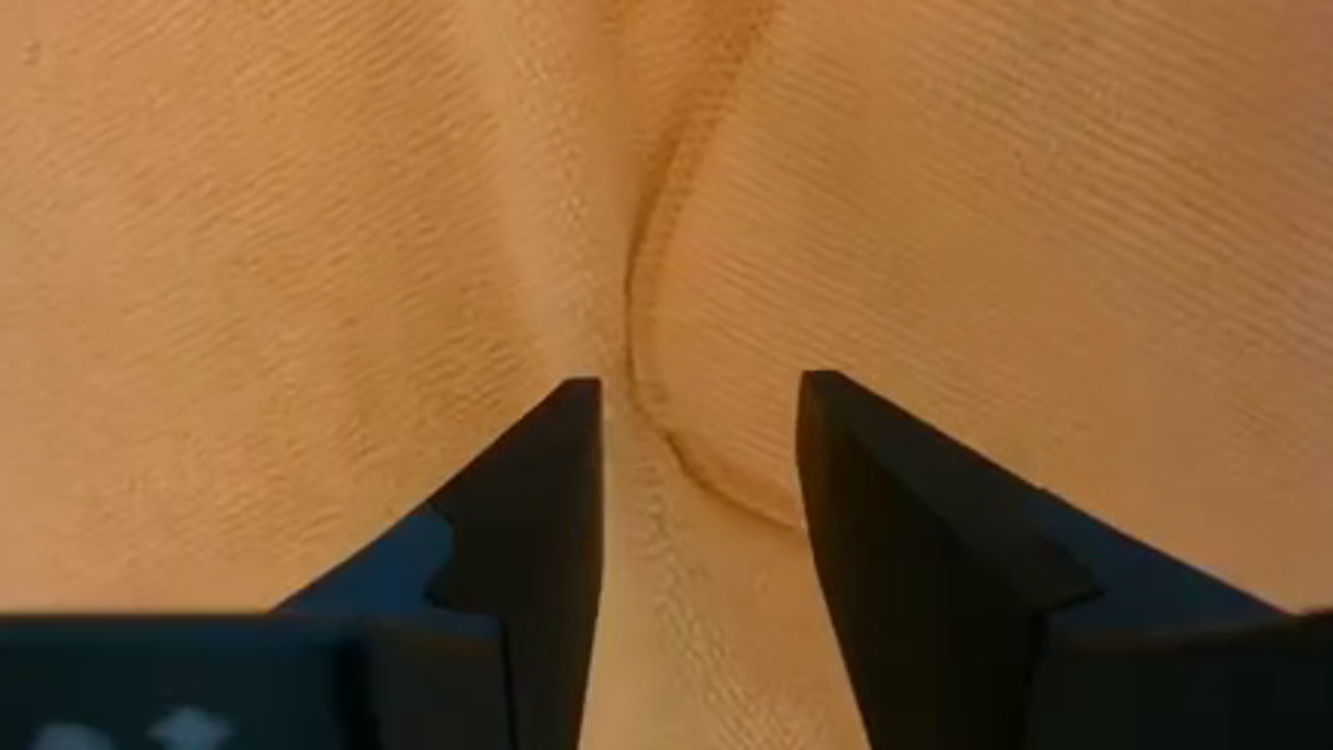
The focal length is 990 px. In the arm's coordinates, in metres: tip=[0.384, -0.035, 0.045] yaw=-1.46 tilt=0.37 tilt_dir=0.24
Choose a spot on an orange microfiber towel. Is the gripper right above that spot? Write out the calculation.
Orange microfiber towel: pixel (296, 65)
Going straight down, the gripper lands at: (684, 372)
Error right in the image ≈ -0.063 m
Error up in the image ≈ 0.050 m
Image right, in the arm's axes = (cos(yaw), sin(yaw)) = (cos(-1.46), sin(-1.46)) = (0.111, -0.994)
Image up, in the arm's axes = (-sin(yaw), cos(yaw)) = (0.994, 0.111)
Move = error right * image right + error up * image up = -0.063 * (0.111, -0.994) + 0.050 * (0.994, 0.111) = (0.043, 0.068) m
New position = tip + move = (0.384, -0.035) + (0.043, 0.068) = (0.427, 0.033) m
Length of the move = sqrt(0.043^2 + 0.068^2) = 0.080 m
Lined up (within 0.02 m)? 0.080 >= 0.02, so no
